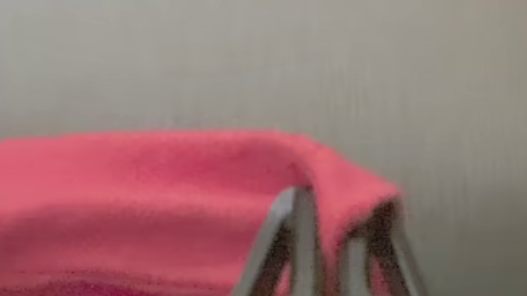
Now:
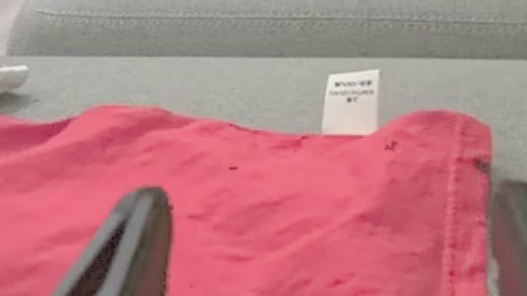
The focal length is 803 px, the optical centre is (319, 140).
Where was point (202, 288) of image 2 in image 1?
out of view
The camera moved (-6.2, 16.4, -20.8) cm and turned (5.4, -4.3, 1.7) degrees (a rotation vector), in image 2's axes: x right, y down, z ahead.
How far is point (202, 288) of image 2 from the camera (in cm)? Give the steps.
Match in image 1: out of view, so can't triangulate
Depth ≈ 28.4 cm
